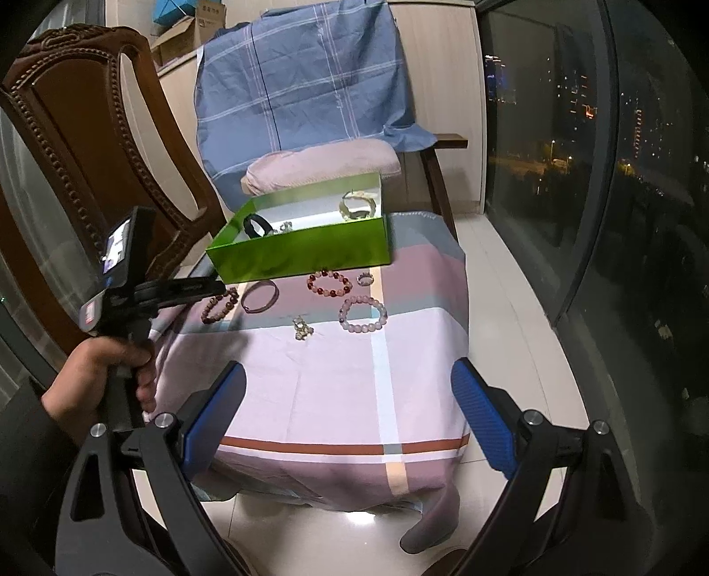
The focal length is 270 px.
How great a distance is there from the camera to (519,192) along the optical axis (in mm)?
911

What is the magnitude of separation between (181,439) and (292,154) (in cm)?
82.8

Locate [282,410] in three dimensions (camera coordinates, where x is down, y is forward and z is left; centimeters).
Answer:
(11.8, 23.9, 6.5)

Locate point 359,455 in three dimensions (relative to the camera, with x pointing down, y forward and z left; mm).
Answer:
(138, 195, -7)

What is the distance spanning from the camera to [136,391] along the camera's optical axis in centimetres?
17.8

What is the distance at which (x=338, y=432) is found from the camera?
21.4cm

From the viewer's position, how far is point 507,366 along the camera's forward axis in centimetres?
65.6

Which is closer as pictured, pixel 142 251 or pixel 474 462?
pixel 142 251

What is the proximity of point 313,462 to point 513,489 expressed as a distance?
195 millimetres

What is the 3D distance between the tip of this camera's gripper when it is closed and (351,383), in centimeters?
13.3

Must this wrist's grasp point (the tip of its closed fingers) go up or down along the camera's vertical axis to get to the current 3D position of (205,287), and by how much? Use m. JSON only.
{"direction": "up", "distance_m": 0.037}

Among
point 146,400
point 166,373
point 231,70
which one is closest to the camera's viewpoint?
point 146,400

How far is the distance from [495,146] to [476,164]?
0.14 m

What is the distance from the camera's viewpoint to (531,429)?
0.06m

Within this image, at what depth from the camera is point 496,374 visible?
647 mm

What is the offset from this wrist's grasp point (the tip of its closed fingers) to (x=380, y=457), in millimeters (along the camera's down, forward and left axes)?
(101, 61, -23)

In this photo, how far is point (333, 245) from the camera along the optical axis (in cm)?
36.1

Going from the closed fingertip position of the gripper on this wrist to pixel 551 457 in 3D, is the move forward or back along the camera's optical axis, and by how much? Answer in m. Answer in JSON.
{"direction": "back", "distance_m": 0.080}

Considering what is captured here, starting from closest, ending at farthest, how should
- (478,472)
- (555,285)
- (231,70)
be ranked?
(478,472)
(555,285)
(231,70)

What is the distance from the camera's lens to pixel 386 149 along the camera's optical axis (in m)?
0.66

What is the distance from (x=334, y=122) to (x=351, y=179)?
70.6cm

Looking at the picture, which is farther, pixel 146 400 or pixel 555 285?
pixel 555 285

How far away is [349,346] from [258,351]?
11.0 cm

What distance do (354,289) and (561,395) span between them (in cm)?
67.0

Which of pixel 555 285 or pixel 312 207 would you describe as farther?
pixel 555 285

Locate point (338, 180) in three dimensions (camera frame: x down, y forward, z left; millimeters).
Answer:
(-210, 502, 24)

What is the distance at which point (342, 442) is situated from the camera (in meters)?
0.21
